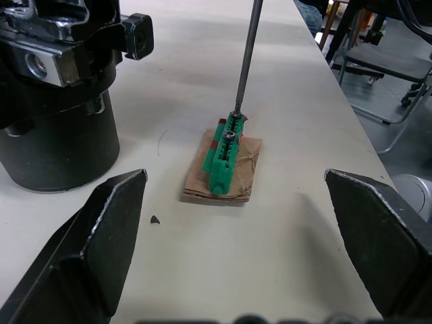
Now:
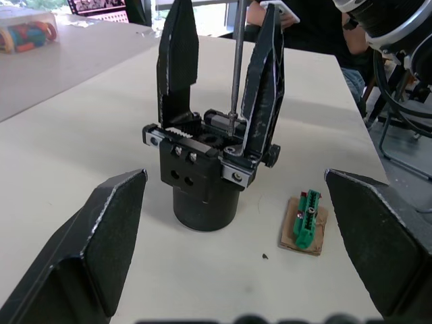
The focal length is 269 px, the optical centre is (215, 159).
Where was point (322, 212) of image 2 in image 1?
[253, 143]
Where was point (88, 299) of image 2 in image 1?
on the gripper
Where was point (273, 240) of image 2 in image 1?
[172, 191]
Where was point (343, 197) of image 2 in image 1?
on the gripper
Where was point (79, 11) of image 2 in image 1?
out of view
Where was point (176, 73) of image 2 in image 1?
out of view
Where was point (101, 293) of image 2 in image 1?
on the gripper
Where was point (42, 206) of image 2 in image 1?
out of view
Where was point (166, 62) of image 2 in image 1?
out of view
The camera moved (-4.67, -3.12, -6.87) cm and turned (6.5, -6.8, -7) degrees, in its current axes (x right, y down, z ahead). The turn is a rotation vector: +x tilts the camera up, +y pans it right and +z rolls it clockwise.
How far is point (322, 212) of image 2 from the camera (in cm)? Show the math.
Match in image 1: (253, 143)
Lens distortion: small
With the camera's turn undone = (253, 143) rotated by (-6.5, 6.8, 7) degrees = (286, 180)
Disparity in x = 286 - 322 = -36 px
Pixels from centre = 286 - 215 = 71 px
Depth = (focal length × move right - pixels from centre × move ahead) / disparity = (269 × (-4.67) - 71 × (-6.87)) / (-36) = (-1256.23 - (-487.77)) / (-36) = -768.46 / (-36) = 21.3 cm
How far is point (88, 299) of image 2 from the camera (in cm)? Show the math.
Match in image 1: it moves with the camera, so can't triangulate
Estimated depth ≈ 6.2 cm
